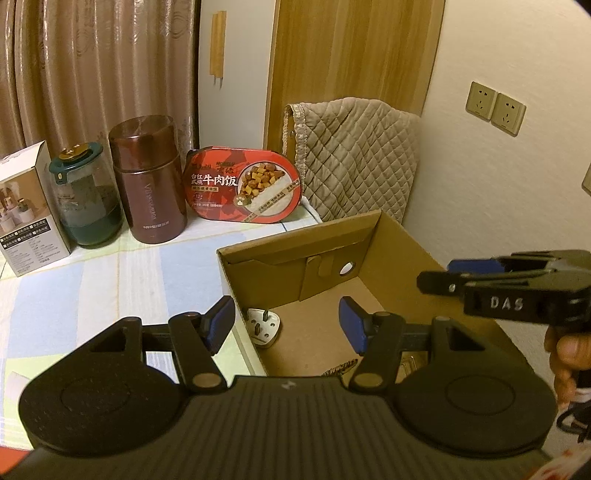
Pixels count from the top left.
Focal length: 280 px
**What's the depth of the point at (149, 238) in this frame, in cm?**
Depth: 42.3 centimetres.

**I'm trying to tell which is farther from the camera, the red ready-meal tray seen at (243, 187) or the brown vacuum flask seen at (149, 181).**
The red ready-meal tray.

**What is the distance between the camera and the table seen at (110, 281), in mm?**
Around 360 millimetres.

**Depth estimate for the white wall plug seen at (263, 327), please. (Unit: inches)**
Roughly 12.5 inches.

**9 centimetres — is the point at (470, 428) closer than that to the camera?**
Yes.

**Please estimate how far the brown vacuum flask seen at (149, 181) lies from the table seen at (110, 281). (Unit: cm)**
Estimated: 16.6 centimetres.

